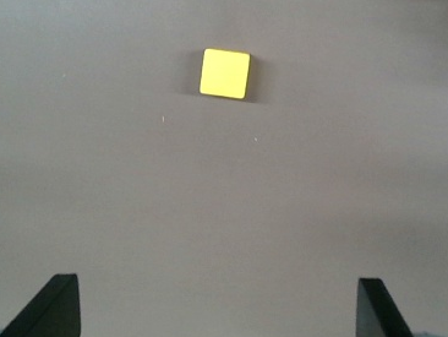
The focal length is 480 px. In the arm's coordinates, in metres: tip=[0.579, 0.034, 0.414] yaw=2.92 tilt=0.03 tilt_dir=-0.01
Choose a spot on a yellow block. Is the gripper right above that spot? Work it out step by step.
Yellow block: at (224, 69)
Where the gripper would land: (253, 123)
Error right in the image ≈ -0.029 m
Error up in the image ≈ 0.068 m
Image right, in the arm's axes = (cos(yaw), sin(yaw)) = (cos(2.92), sin(2.92)) = (-0.976, 0.220)
Image up, in the arm's axes = (-sin(yaw), cos(yaw)) = (-0.220, -0.976)
Move = error right * image right + error up * image up = -0.029 * (-0.976, 0.220) + 0.068 * (-0.220, -0.976) = (0.013, -0.073) m
New position = tip + move = (0.579, 0.034) + (0.013, -0.073) = (0.592, -0.039) m
Length of the move = sqrt(0.013^2 + (-0.073)^2) = 0.074 m
Lined up (within 0.02 m)? 0.074 >= 0.02, so no
